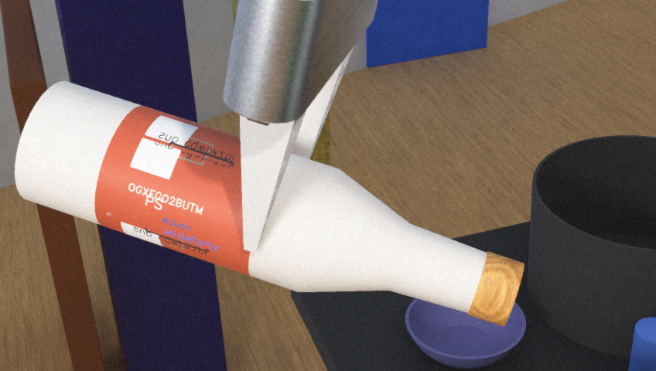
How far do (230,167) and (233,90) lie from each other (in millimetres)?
86

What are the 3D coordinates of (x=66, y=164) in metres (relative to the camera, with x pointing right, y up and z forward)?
(-0.117, 0.010, 0.439)

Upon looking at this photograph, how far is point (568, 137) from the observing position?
3.18 meters

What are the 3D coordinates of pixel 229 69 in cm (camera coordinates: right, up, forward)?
(-3.5, 4.1, 35.2)

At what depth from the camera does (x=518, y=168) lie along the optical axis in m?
3.02

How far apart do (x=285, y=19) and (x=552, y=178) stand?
655 mm

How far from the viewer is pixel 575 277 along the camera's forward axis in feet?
2.75

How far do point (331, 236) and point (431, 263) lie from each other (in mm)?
46

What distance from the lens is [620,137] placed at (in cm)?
95.3

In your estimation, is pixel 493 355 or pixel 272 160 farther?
pixel 493 355

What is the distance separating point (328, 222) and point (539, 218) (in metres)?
0.47

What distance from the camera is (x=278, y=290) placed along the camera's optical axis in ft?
8.31

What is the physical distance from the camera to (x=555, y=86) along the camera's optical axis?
3508 mm

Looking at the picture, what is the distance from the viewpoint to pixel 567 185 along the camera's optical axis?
0.96 metres

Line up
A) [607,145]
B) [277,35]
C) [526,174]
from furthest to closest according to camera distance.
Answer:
[526,174]
[607,145]
[277,35]

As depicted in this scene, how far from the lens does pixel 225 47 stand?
3.31m

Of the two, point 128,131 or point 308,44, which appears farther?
point 128,131
